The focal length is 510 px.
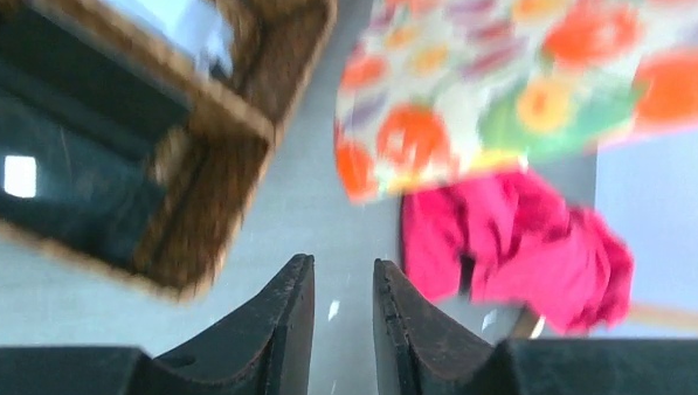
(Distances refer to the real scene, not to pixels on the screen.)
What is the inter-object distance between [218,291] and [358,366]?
0.492ft

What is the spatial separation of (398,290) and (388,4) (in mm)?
259

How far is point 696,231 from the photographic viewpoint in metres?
0.67

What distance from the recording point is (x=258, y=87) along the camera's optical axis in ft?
1.00

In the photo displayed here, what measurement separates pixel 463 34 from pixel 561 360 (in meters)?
0.26

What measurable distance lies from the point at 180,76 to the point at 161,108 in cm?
2.8

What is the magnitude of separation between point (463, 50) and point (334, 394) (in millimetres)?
278

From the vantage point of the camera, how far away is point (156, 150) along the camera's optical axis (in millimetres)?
294

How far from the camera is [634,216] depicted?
0.72m

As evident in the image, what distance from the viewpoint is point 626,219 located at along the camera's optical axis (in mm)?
730

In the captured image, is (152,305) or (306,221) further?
(306,221)

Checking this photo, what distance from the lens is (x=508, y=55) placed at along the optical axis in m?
0.24

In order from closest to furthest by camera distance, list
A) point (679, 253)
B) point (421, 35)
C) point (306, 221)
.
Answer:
1. point (421, 35)
2. point (306, 221)
3. point (679, 253)

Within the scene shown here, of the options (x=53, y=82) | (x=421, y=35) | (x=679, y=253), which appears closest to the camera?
(x=53, y=82)

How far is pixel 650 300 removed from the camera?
704mm

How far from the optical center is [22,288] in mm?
252

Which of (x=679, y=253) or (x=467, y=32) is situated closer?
(x=467, y=32)

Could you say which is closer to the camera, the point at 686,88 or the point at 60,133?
the point at 686,88

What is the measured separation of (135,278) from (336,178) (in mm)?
194

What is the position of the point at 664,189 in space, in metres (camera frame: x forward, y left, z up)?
(0.696, -0.438, 0.010)

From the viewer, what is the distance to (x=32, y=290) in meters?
0.26

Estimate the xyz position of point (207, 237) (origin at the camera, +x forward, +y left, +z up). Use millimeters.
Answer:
(253, 71, -20)

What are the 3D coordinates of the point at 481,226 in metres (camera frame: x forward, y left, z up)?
(0.456, -0.119, -0.026)
